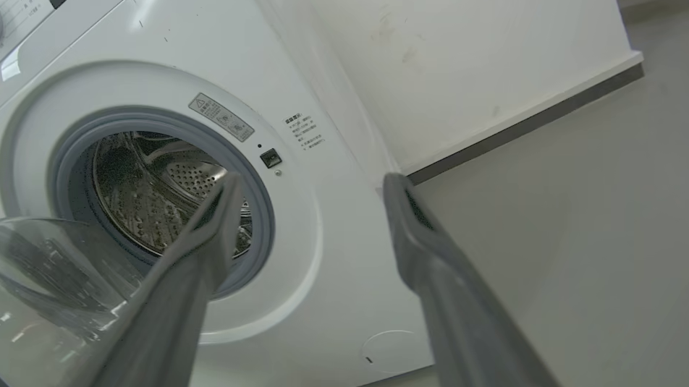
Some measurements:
far object pixel (309, 328) vs the washing machine at (280, 87): pixel (309, 328)
dist the washing machine at (280, 87) to pixel (448, 112): 75.0 cm
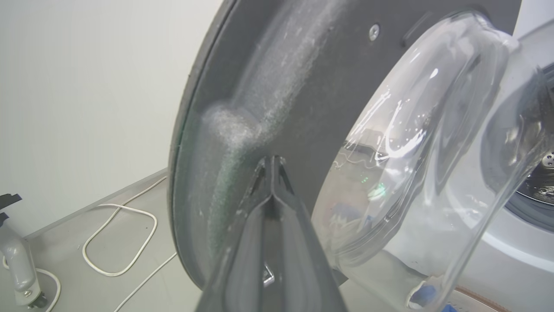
dist pixel (484, 294) to pixel (504, 254): 14.2 cm
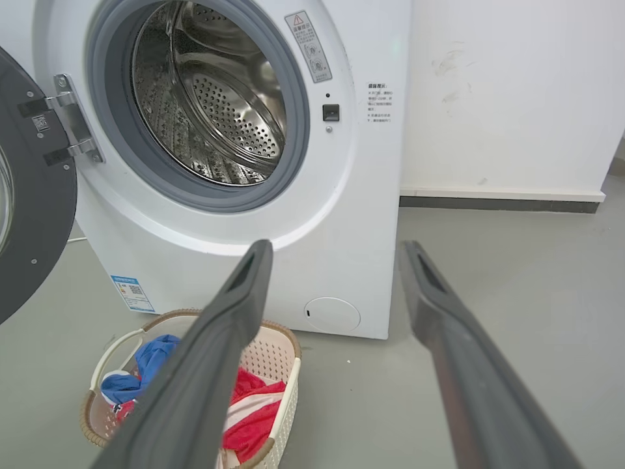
dist pixel (159, 402) to the white washing machine at (344, 214): 45.0 cm
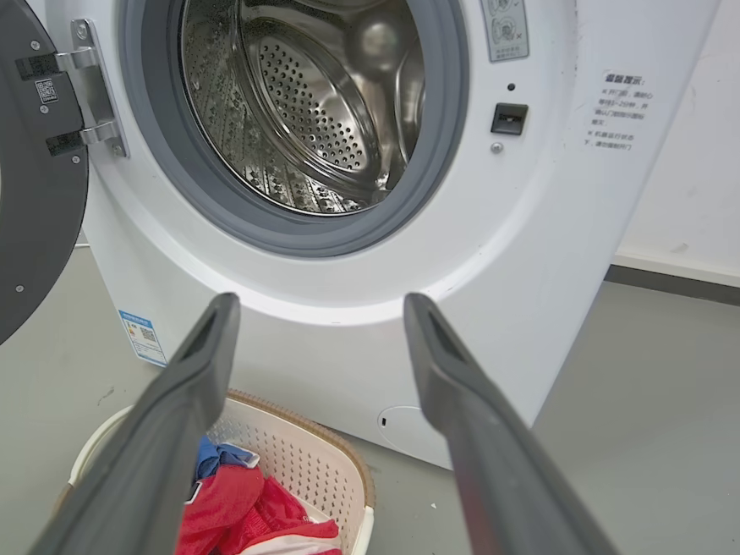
dist the door at (46, 194) to the steel drum at (299, 92): 47.2 cm
